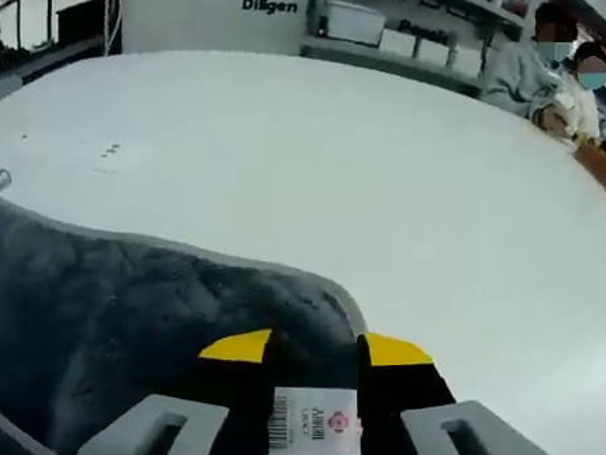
Compute the depth of the towel at (101, 314) in camera coordinates. [cm] Answer in a sentence. Its depth is about 11.0 cm.
Which one is closer to the lens, the white label at (312, 420) or pixel (117, 191), in this image? Answer in a sentence. The white label at (312, 420) is nearer.
closer one? pixel (524, 214) / pixel (236, 254)
Answer in a sentence. Pixel (236, 254) is nearer.
State how much farther from the camera pixel (341, 145) is than pixel (323, 285). [cm] Tell me briefly. Roughly 13.3 cm.
I want to know how far pixel (110, 339) is from the camera. [cm] Answer in a sentence. It's 10.2 cm away.
what is distance between the towel at (101, 314) and the white label at (312, 420)
[cm] Tell me briefly. roughly 10.6 cm
Estimate how far pixel (323, 285) lies from pixel (524, 214) in the physical scene. [cm] Answer in a sentence. It comes to 24.1 cm.
